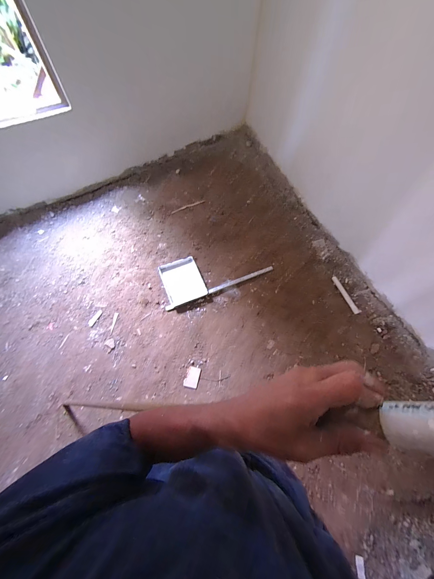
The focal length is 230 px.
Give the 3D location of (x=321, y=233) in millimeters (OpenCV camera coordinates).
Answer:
(916, -491, 2023)

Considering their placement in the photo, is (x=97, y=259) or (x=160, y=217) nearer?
(x=97, y=259)

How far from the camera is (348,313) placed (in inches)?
69.39

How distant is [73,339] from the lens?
1565 millimetres

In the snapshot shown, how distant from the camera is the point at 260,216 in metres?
2.143

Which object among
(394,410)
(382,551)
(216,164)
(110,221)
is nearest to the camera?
(394,410)

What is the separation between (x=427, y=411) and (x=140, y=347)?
1.588 m

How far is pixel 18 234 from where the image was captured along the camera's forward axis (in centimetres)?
196.5

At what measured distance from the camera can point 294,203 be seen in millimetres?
2187

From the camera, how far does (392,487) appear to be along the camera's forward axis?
1247mm

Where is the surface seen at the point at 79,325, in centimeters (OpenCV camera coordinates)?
(-97.5, 25.3, 163.6)

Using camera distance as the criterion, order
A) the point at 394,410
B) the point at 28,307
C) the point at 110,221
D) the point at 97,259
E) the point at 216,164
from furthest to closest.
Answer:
1. the point at 216,164
2. the point at 110,221
3. the point at 97,259
4. the point at 28,307
5. the point at 394,410

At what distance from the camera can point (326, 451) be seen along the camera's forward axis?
19.4 cm

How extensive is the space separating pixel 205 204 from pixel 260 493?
2.197 m

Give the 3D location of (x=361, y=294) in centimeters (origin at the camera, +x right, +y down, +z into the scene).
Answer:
(116.5, 4.4, 185.5)

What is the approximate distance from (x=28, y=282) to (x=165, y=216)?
4.007ft

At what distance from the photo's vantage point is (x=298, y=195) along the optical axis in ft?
7.180

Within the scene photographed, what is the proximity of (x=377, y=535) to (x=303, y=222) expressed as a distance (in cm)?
206.3

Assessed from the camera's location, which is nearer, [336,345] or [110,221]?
[336,345]

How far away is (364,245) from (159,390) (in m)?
1.920

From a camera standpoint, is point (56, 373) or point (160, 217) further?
point (160, 217)

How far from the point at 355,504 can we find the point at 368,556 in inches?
7.33

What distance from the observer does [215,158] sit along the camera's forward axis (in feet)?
8.313
